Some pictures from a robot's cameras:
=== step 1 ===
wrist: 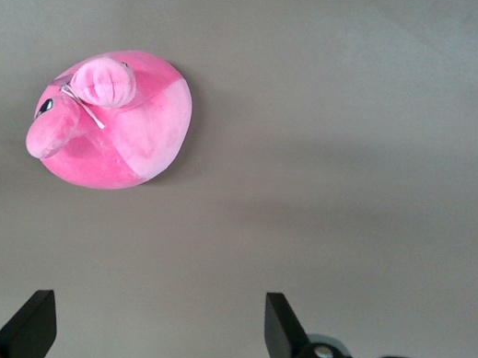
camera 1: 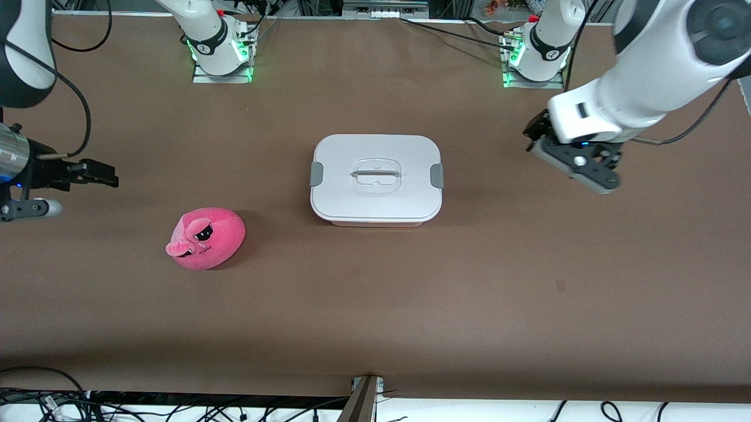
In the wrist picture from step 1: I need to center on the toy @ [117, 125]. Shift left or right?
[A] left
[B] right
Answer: A
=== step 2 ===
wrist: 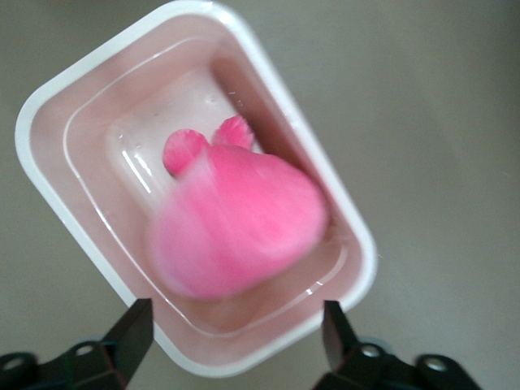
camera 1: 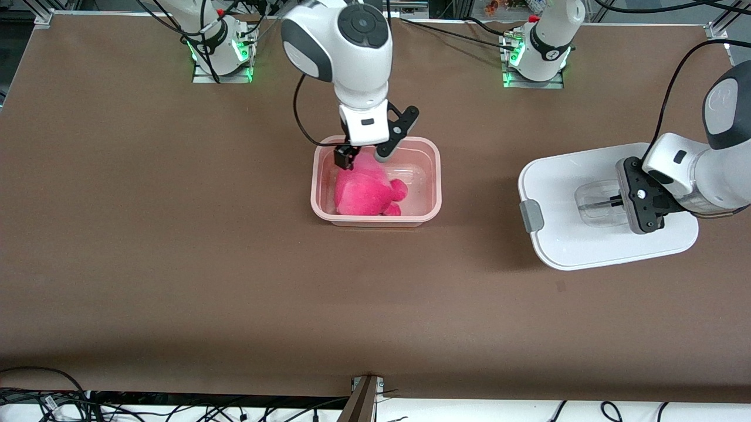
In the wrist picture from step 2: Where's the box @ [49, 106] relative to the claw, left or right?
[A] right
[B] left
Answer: B
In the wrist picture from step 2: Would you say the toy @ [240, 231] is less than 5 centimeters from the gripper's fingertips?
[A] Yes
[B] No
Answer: B
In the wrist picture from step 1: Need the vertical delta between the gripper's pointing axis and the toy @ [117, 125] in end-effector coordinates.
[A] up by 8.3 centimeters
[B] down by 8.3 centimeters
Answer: A
